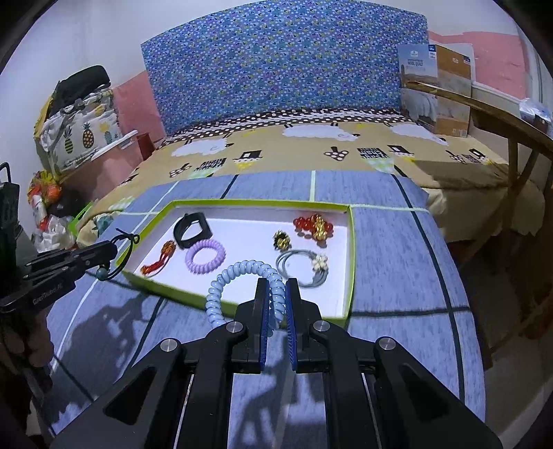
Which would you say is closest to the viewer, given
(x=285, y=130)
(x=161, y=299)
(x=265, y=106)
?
(x=161, y=299)

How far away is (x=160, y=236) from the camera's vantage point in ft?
0.996

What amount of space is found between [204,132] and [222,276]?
3.970 ft

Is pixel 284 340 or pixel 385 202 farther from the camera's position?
pixel 385 202

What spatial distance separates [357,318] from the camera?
171 millimetres

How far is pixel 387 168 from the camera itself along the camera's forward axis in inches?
20.66

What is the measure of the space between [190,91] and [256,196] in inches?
50.86

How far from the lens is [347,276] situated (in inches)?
7.56

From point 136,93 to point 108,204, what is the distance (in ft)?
3.656

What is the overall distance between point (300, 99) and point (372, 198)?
1155 mm

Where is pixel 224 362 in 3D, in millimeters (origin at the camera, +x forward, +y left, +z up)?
(55, 16, -40)

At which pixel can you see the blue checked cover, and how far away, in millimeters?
(397, 259), 211 millimeters

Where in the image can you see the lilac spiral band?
[205, 257]

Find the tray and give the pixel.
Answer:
(350, 242)

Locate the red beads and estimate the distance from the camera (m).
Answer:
(304, 223), 0.260 m

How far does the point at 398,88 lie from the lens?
3.233 ft

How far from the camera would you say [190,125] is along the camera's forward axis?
1.291 m

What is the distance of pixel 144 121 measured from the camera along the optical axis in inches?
48.12

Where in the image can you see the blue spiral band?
[238,273]

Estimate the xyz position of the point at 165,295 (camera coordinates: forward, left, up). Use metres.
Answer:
(0.212, 0.124, -0.072)

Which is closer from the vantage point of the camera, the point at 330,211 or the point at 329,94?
the point at 330,211

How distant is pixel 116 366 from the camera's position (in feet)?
0.474
